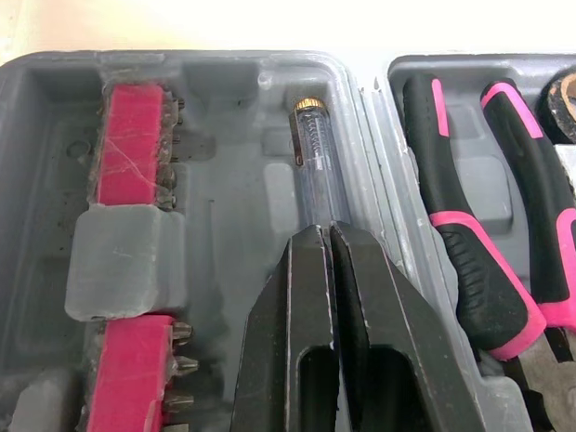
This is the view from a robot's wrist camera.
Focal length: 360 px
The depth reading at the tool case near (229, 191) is 11.8 cm.
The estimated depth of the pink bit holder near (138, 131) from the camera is 11.4 cm.
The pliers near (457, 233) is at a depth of 10.7 cm.
